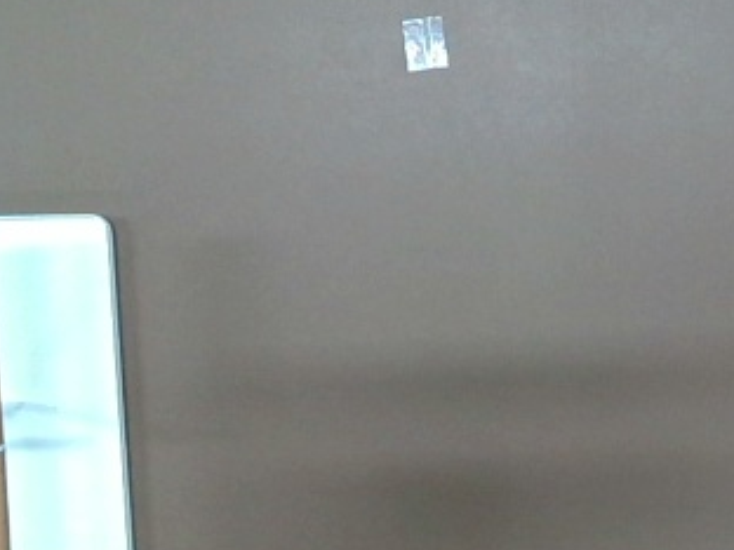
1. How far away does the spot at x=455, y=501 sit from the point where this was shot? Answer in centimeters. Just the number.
57.8
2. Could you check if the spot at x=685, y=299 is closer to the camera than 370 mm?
No
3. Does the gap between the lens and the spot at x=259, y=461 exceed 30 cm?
Yes
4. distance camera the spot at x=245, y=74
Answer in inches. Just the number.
22.5
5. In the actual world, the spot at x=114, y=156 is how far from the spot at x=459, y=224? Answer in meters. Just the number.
0.220
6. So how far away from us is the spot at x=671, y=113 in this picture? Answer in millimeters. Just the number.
529
